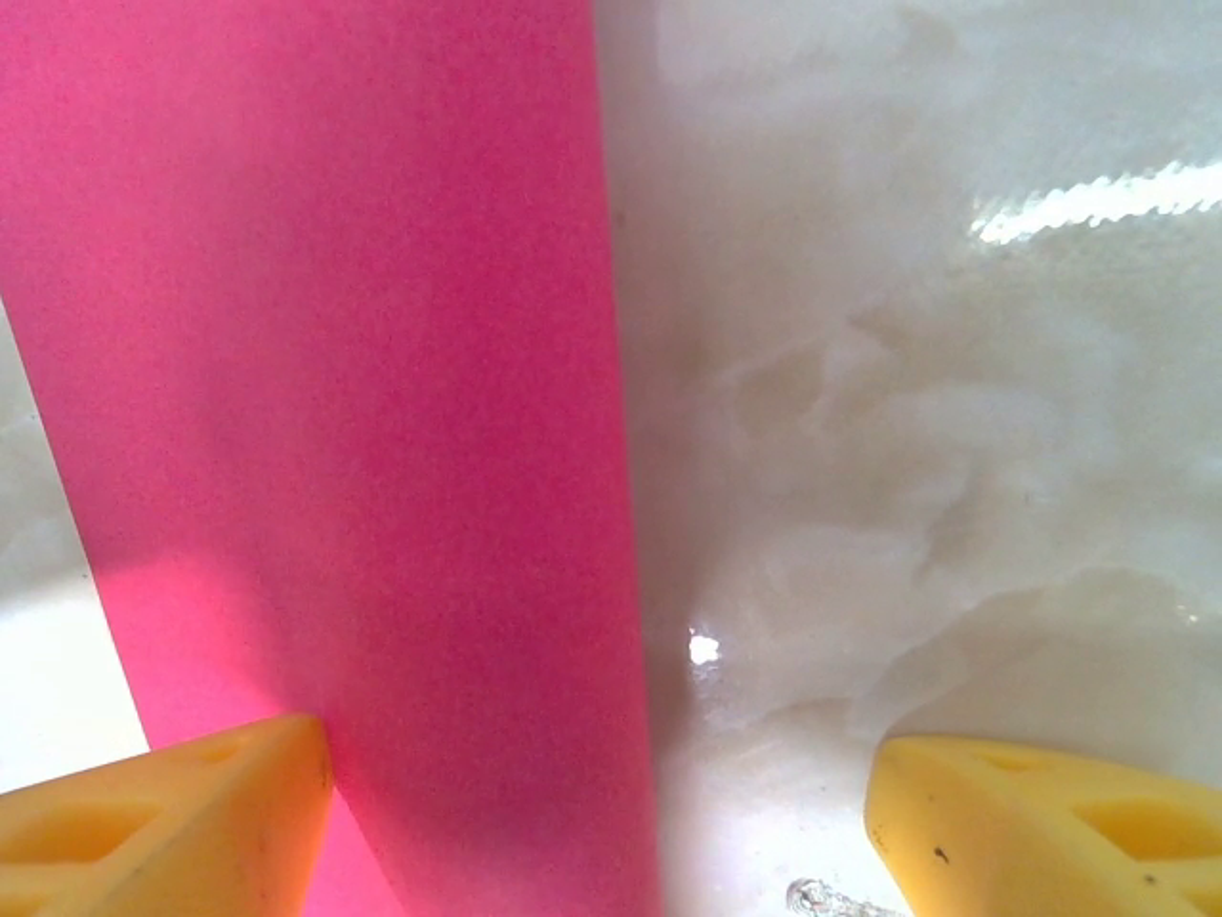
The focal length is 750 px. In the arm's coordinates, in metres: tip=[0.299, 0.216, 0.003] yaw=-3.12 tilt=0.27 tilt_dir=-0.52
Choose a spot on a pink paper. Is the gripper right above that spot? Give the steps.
Pink paper: at (308, 266)
Going straight down, the gripper lands at: (616, 750)
Error right in the image ≈ -0.033 m
Error up in the image ≈ 0.058 m
Image right, in the arm's axes = (cos(yaw), sin(yaw)) = (cos(-3.12), sin(-3.12)) = (-1.000, -0.022)
Image up, in the arm's axes = (-sin(yaw), cos(yaw)) = (0.022, -1.000)
Move = error right * image right + error up * image up = -0.033 * (-1.000, -0.022) + 0.058 * (0.022, -1.000) = (0.034, -0.057) m
New position = tip + move = (0.299, 0.216) + (0.034, -0.057) = (0.333, 0.159) m
Length of the move = sqrt(0.034^2 + (-0.057)^2) = 0.066 m
Lined up (within 0.02 m)? 0.066 >= 0.02, so no
